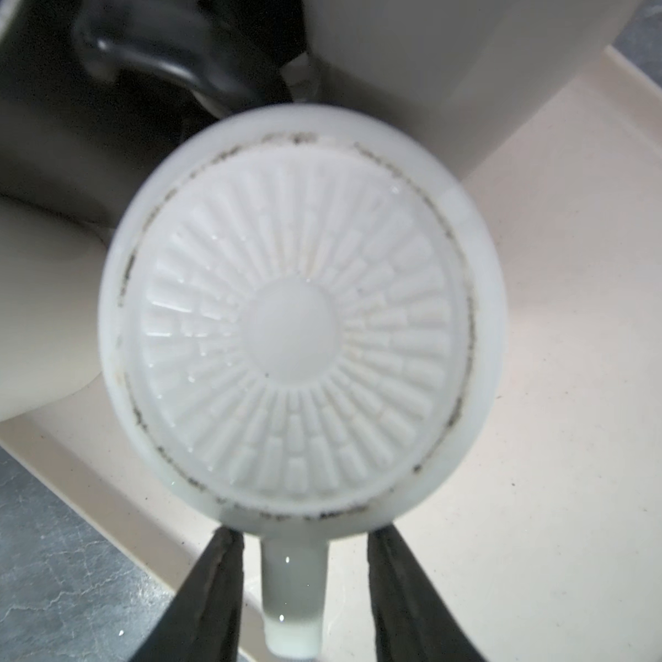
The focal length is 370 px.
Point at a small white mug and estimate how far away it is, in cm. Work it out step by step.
Location: (298, 321)
Opposite edges: (176, 492), (427, 153)
Size in the image = √((427 - 176)² + (492 - 153)²) = 422 px
Real size ≈ 8.3 cm
Distance = focal length · real size / size in the image = 370 · 8.3 / 422 = 7.3 cm
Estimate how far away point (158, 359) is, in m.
0.076
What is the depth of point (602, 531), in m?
0.160
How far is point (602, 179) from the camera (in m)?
0.151
